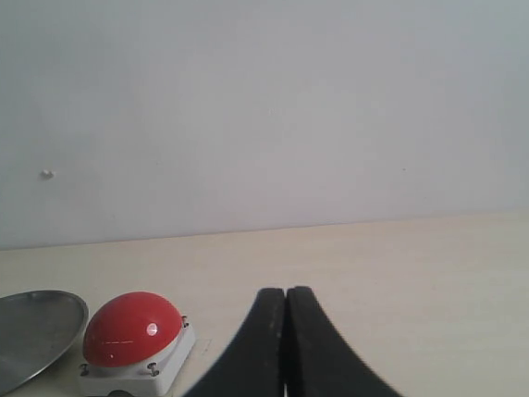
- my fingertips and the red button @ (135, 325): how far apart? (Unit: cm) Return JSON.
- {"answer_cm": 33.1}
